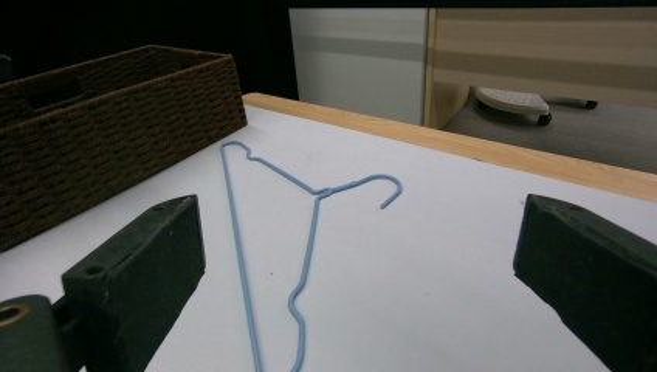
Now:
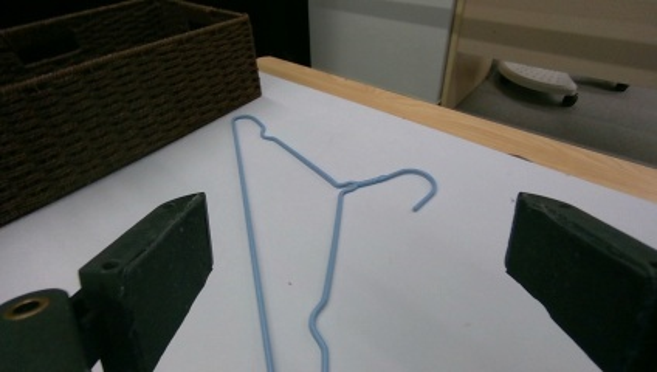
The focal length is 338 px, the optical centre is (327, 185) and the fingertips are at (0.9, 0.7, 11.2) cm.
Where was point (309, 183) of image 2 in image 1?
[289, 193]
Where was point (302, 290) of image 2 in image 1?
[283, 278]
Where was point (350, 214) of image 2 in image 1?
[326, 215]
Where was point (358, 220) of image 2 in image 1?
[332, 219]
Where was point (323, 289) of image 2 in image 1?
[301, 275]
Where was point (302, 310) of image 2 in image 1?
[283, 294]
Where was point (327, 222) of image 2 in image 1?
[305, 222]
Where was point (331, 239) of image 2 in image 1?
[308, 236]
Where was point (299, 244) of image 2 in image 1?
[280, 241]
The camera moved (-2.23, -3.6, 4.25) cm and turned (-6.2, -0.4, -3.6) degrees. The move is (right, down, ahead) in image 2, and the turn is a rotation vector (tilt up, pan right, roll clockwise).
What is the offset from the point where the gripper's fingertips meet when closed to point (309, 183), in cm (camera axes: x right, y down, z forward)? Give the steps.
Match in image 1: (289, 193)
Lens distortion: small
Without the rotation = (289, 193) rotated by (6.2, 0.4, 3.6) degrees = (292, 154)
Shift in y = 154 - 183 = -29 px
Pixels from centre = 154 - 185 = -31 px
Depth = (focal length * move down - pixels from centre * move ahead) / shift = (338 * (-3.6) - (-31) * 4.25) / (-29) = (-1216.8 - (-131.75)) / (-29) = -1085.05 / (-29) = 37.4 cm
Right of the camera = (x - centre x) * depth / focal length = (309 - 327) * 37.4 / 338 = -2.0 cm
Down from the camera = (y - centre y) * depth / focal length = (183 - 185) * 37.4 / 338 = -0.2 cm
From the fingertips = (right, down, depth) - fingertips = (-2.0, -0.2, 37.4) - (0.9, 0.7, 11.2) = (-2.9, -0.9, 26.2) cm
Between the fingers? no
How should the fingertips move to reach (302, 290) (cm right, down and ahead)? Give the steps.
Match in image 1: (283, 278)
Lens distortion: small
Without the rotation = (283, 278) rotated by (6.2, 0.4, 3.6) degrees = (282, 237)
Shift in y = 237 - 290 = -53 px
Pixels from centre = 237 - 185 = 52 px
Depth = (focal length * move down - pixels from centre * move ahead) / shift = (338 * (-3.6) - 52 * 4.25) / (-53) = (-1216.8 - 221) / (-53) = -1437.8 / (-53) = 27.1 cm
Right of the camera = (x - centre x) * depth / focal length = (302 - 327) * 27.1 / 338 = -2.0 cm
Down from the camera = (y - centre y) * depth / focal length = (290 - 185) * 27.1 / 338 = 8.4 cm
From the fingertips = (right, down, depth) - fingertips = (-2.0, 8.4, 27.1) - (0.9, 0.7, 11.2) = (-2.9, 7.7, 15.9) cm
Between the fingers? no
